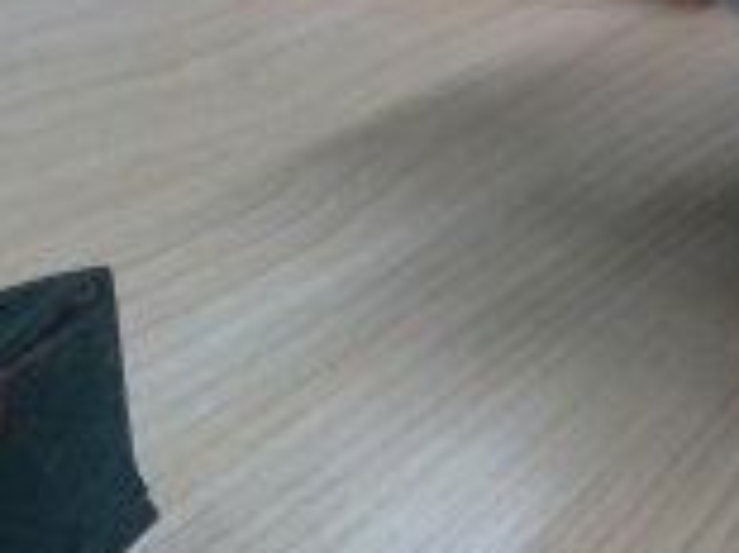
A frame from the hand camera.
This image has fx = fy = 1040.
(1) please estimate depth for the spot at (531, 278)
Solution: 20.7 cm
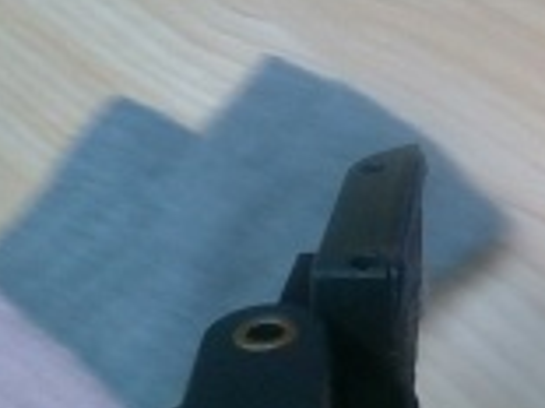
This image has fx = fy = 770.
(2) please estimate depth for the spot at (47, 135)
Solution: 24.9 cm
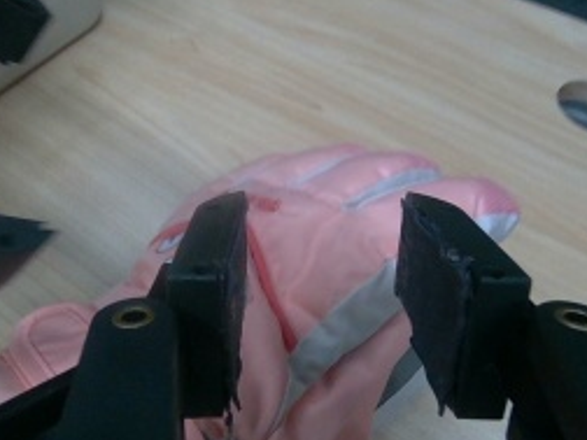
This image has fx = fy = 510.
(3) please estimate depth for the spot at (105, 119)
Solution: 28.4 cm
